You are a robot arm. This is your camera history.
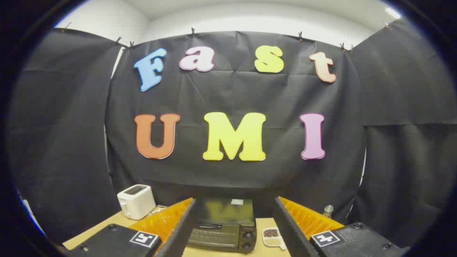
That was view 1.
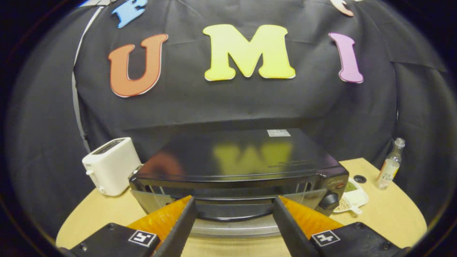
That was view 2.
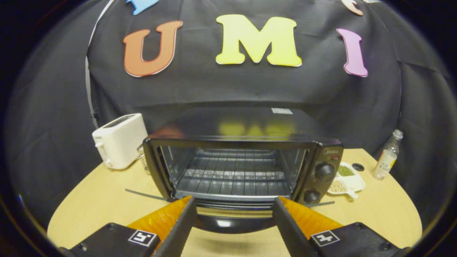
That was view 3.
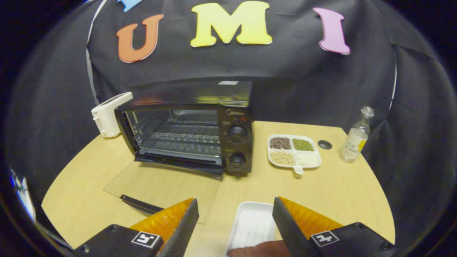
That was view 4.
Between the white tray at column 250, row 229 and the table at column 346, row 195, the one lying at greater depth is the table.
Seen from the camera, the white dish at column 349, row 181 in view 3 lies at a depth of 33 cm.
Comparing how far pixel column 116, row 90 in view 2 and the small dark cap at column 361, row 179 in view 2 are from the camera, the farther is pixel column 116, row 90 in view 2.
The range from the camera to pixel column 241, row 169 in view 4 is 35 cm.
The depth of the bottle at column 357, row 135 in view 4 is 33 cm.
